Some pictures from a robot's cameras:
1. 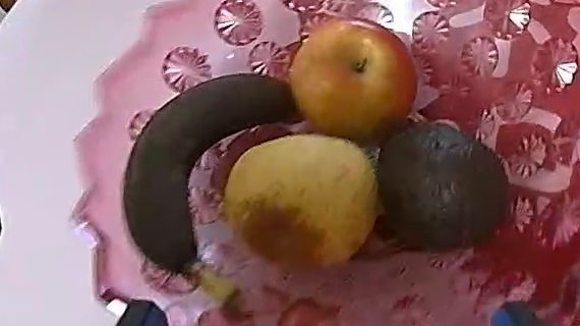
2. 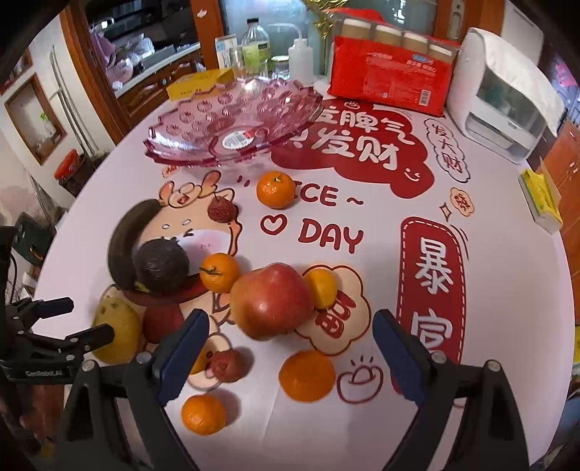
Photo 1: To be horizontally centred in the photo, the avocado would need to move left.
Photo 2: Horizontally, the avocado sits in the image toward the left.
